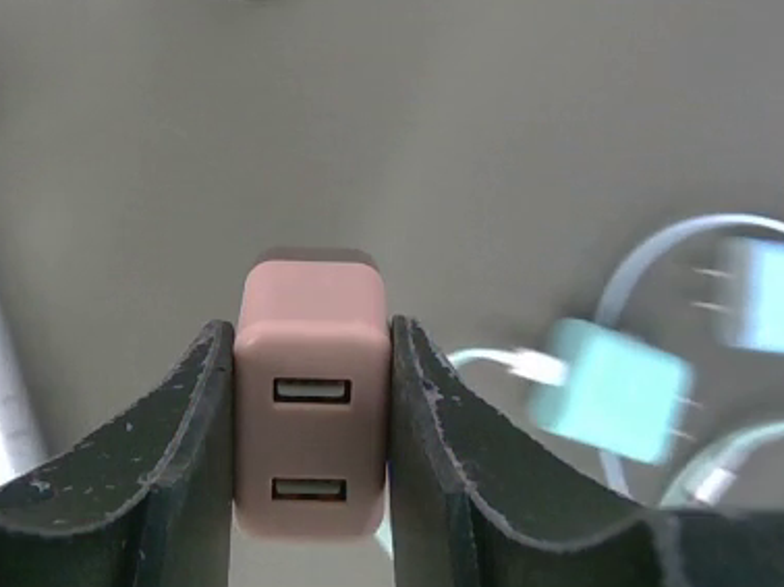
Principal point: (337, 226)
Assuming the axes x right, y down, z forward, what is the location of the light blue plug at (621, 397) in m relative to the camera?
[0.103, 0.062, 0.293]
